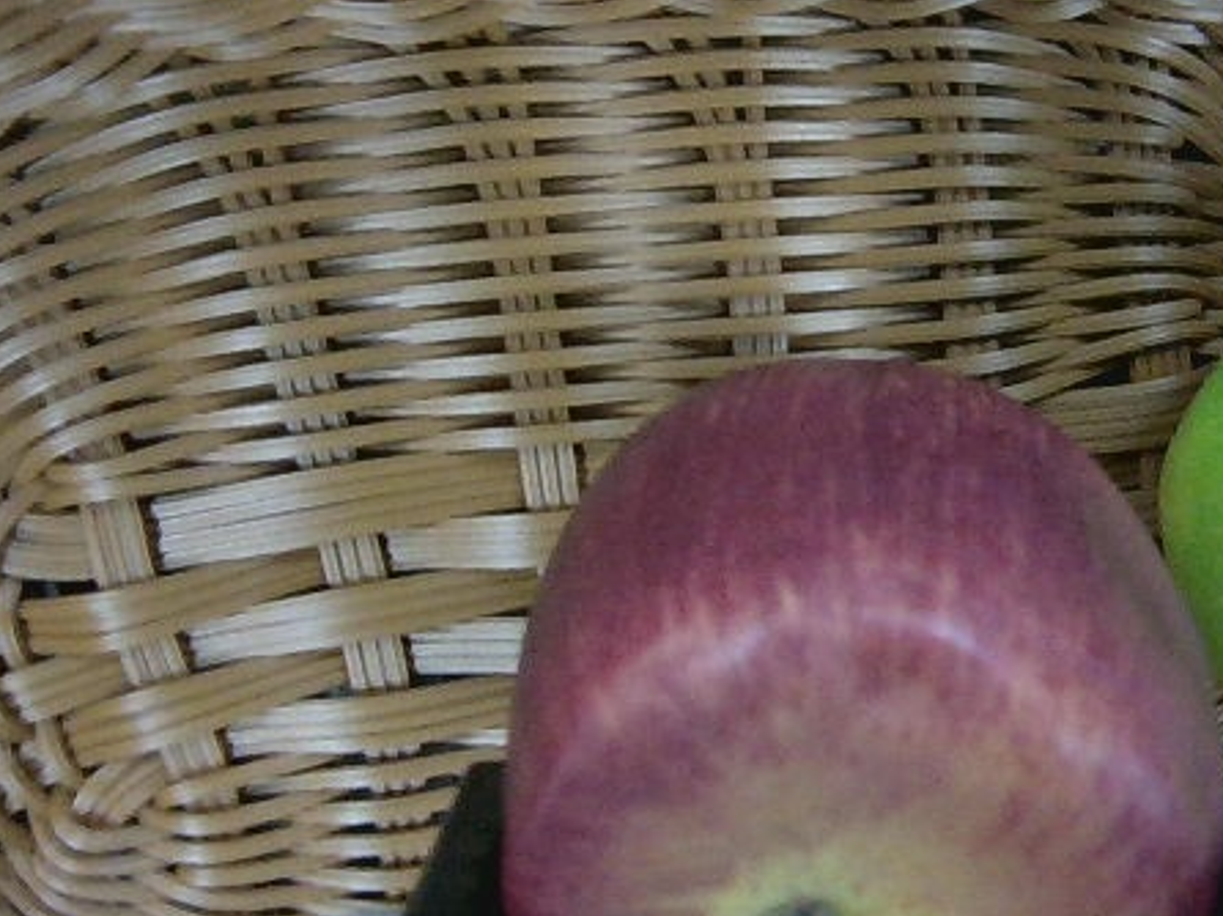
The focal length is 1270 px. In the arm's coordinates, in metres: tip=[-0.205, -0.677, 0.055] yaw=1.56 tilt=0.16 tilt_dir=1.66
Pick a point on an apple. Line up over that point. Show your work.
Apple: at (865, 739)
Where the gripper would land: (835, 810)
Offset right in the picture ≈ -0.007 m (measured in the arm's xy plane; from this camera angle, the point appears right of the landing spot)
Offset up in the picture ≈ 0.028 m
Picture right, in the arm's axes = (cos(yaw), sin(yaw)) = (cos(1.56), sin(1.56)) = (0.011, 1.000)
Picture up, in the arm's axes = (-sin(yaw), cos(yaw)) = (-1.000, 0.011)
Move = offset right × picture right + offset up × picture up = -0.007 × (0.011, 1.000) + 0.028 × (-1.000, 0.011) = (-0.028, -0.007) m
New position = tip + move = (-0.205, -0.677) + (-0.028, -0.007) = (-0.233, -0.684) m
Distance to move = √((-0.028)² + (-0.007)²) = 0.029 m
Lined up already (within 0.02 m)? 0.029 ≥ 0.02, so no
